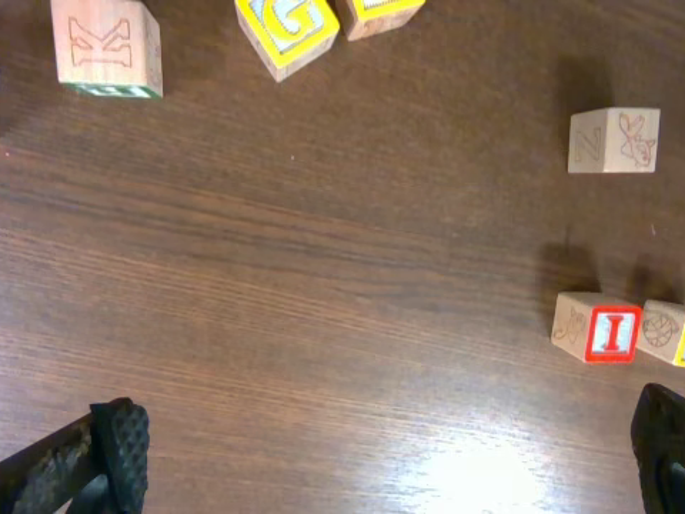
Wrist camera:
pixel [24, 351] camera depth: 0.219 m
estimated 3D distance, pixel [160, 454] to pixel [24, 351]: 0.079 m
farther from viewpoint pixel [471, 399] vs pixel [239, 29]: Pixel [471, 399]
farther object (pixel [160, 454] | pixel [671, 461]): Pixel [160, 454]
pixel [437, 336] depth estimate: 0.247 m
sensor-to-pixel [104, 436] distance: 0.082 m
